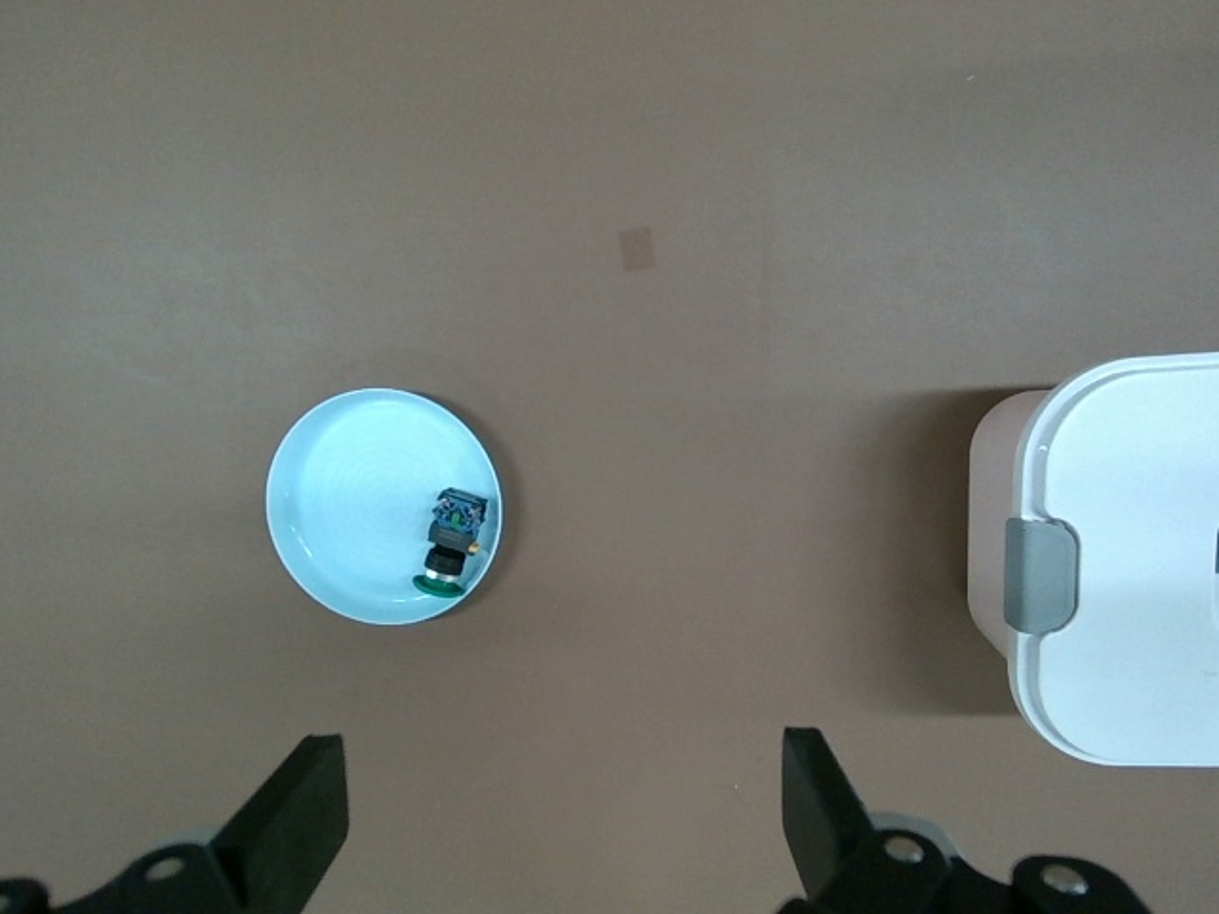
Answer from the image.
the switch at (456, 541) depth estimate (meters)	0.550
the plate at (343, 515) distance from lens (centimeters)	58.4
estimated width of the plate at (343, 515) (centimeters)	18.7
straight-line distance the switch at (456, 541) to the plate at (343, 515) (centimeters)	10.4
